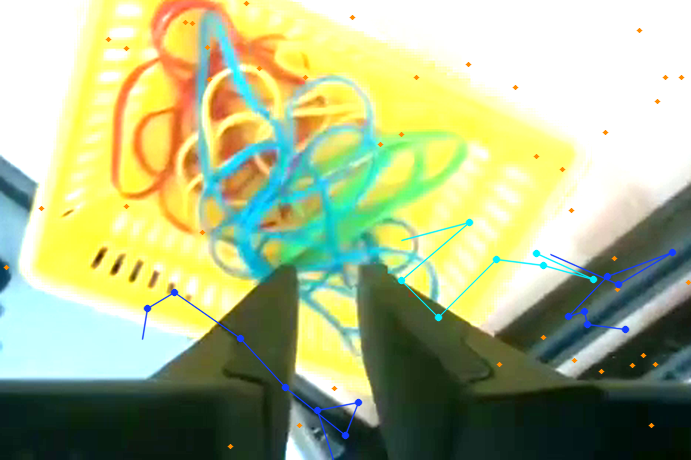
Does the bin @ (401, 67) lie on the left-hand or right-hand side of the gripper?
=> right
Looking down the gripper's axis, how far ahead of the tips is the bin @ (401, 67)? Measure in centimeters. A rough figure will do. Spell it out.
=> four centimetres
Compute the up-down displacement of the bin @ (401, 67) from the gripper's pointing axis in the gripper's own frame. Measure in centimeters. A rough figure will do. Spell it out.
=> up: four centimetres
